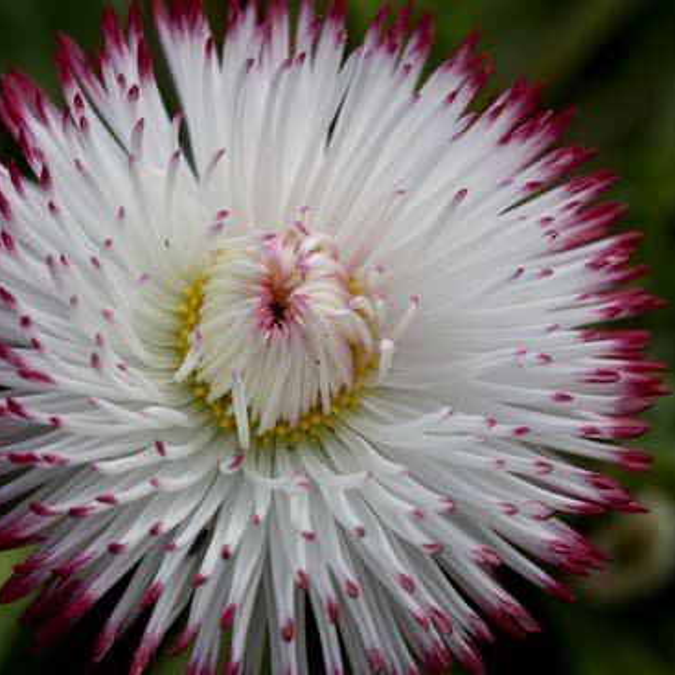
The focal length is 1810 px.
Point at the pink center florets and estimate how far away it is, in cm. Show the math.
Pixel: (278, 330)
Edge pixels: (245, 444), (300, 227)
Apparent span = √((300 - 245)² + (444 - 227)²) = 224 px
True span ≈ 1.3 cm
Depth = focal length × true span / apparent span = 1810 × 1.3 / 224 = 10.5 cm
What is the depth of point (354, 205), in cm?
10.8
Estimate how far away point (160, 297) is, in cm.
10.9
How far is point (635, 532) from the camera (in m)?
0.136
